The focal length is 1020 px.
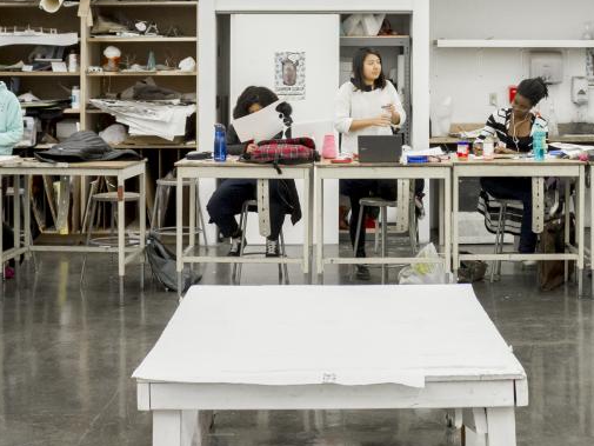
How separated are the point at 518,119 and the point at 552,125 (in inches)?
91.6

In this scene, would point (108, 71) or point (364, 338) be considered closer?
point (364, 338)

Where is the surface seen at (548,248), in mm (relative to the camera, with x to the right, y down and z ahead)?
(1657, 172, 6623)

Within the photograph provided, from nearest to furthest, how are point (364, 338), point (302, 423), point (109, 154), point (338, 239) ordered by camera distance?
point (364, 338) < point (302, 423) < point (109, 154) < point (338, 239)

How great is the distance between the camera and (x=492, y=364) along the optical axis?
273 centimetres

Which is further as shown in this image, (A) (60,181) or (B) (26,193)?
(A) (60,181)

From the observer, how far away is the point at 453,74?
369 inches

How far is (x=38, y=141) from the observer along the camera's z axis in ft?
29.5

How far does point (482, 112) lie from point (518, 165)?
3.10 metres

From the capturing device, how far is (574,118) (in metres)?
9.35

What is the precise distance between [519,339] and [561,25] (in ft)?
15.9

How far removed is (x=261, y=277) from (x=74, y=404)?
3.02 meters

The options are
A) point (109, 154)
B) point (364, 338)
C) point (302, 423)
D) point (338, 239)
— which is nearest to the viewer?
point (364, 338)

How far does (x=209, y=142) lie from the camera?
8.88 meters

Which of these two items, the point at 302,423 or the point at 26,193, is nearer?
the point at 302,423

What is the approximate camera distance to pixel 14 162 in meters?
6.76

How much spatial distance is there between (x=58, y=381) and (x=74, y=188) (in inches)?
183

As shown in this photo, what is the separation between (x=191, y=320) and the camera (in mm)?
3343

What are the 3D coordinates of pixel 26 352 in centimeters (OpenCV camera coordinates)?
(-133, 64, 528)

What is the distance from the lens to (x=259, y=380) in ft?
8.81

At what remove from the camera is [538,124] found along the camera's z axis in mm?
6923

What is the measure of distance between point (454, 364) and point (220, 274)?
186 inches

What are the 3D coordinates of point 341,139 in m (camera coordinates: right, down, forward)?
(0.32, -0.58, 7.13)
